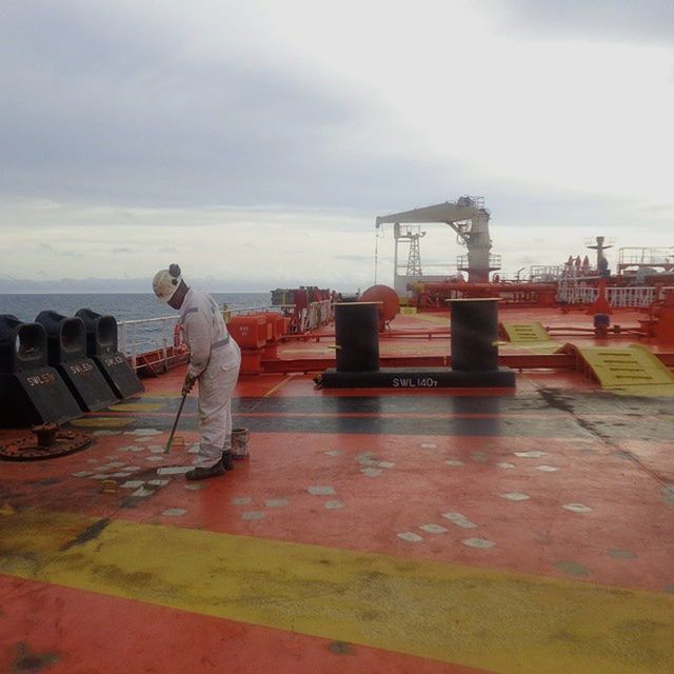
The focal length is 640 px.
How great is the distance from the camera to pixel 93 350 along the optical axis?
354 inches

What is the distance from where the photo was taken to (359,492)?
486 cm

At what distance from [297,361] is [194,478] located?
6174 mm

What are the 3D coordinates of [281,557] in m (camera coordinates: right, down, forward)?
(-0.32, 1.26, 3.66)

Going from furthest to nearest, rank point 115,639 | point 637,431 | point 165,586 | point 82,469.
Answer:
point 637,431, point 82,469, point 165,586, point 115,639

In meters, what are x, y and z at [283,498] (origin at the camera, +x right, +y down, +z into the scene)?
(-0.39, 1.20, 4.74)

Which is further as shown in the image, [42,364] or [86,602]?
[42,364]

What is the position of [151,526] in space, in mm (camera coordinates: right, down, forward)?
(-1222, 1242, 4207)

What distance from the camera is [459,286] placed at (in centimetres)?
2630

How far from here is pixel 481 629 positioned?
2.89m

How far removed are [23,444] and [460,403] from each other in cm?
527

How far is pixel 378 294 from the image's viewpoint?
732 inches

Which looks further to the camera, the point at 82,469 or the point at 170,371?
the point at 170,371

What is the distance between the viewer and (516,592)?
322 centimetres

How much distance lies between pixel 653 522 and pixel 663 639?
59.9 inches

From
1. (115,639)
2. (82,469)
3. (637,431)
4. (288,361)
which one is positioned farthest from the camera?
(288,361)

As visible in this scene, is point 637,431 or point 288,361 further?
point 288,361

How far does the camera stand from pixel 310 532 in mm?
4055

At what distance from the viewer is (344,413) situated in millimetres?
8102

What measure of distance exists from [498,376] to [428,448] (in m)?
3.69

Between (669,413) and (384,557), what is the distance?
5.61m

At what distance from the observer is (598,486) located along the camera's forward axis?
4.95 metres

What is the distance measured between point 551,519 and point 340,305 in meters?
6.06
